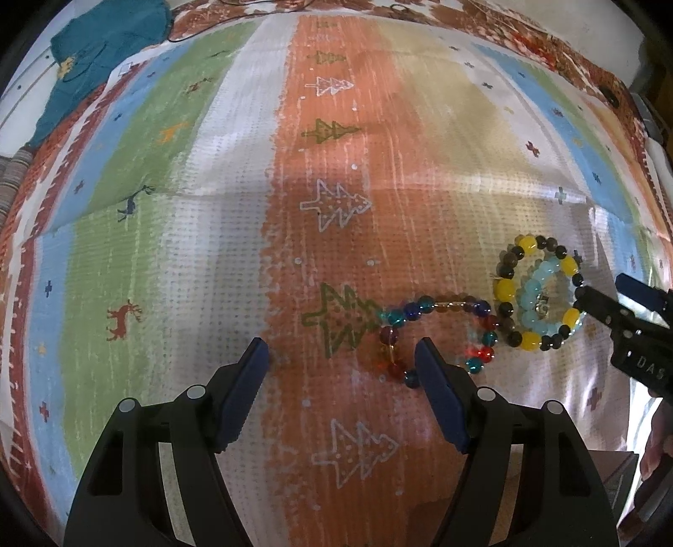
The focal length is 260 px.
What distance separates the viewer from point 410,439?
0.357 ft

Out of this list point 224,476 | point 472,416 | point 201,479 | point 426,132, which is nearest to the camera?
point 201,479

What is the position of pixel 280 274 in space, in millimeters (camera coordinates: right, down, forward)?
(-31, -2, 132)

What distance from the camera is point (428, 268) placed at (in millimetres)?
139

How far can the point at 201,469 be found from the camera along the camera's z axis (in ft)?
0.141

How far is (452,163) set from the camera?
0.159m

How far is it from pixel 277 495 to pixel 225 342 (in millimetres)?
83

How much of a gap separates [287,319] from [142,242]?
0.111 m

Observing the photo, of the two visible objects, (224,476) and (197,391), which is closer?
(197,391)

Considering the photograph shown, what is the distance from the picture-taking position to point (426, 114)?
0.584ft

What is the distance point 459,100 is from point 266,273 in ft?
0.779

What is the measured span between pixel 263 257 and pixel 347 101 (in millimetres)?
149

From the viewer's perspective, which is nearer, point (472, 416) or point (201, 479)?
point (201, 479)

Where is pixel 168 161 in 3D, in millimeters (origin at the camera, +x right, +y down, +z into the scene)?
(-132, -89, 150)

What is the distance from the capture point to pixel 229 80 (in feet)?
0.608

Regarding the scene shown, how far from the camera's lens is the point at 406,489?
0.099m

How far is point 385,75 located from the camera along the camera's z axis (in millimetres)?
196

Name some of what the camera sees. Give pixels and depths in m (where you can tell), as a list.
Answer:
- multicoloured bead bracelet (438, 309)
- cloth (337, 168): 0.155 m
